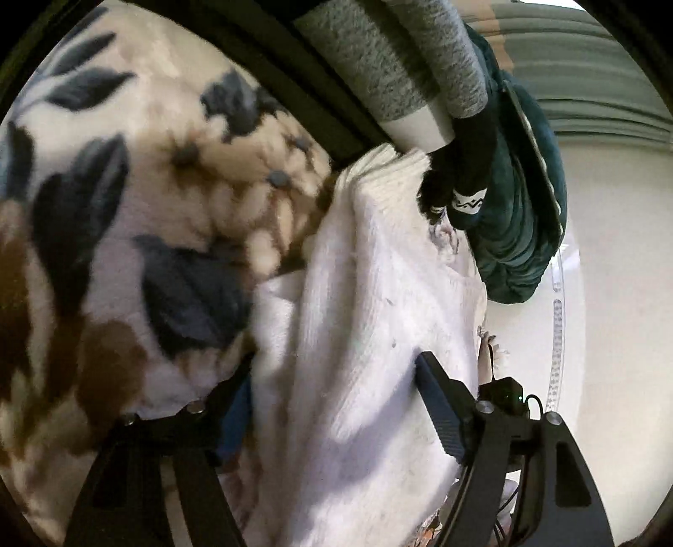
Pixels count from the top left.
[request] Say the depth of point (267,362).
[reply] About 103 millimeters
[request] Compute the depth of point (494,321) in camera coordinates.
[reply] About 863 millimeters
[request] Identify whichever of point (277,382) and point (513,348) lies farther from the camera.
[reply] Point (513,348)
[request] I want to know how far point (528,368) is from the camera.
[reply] About 738 millimeters
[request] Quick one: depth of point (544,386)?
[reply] About 682 millimeters
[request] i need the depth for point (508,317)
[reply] About 840 millimeters
